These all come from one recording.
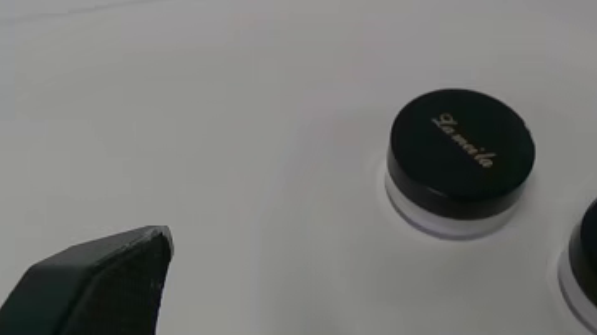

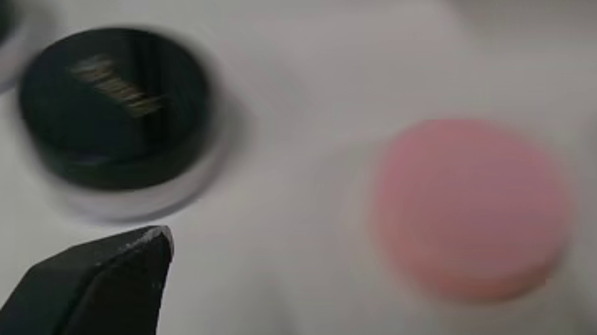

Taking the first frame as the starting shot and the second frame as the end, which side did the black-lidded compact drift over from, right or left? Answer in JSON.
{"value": "right"}
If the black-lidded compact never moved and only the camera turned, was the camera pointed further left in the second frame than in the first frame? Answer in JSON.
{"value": "no"}
